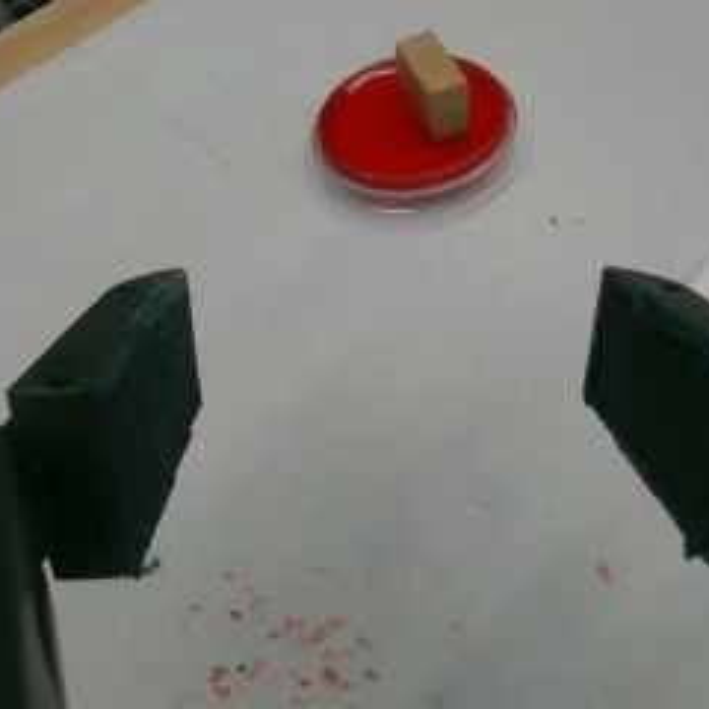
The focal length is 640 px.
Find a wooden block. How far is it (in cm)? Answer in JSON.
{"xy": [432, 78], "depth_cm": 22.5}
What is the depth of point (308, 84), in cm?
29.5
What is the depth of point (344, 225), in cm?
24.6
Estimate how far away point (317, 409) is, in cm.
20.7
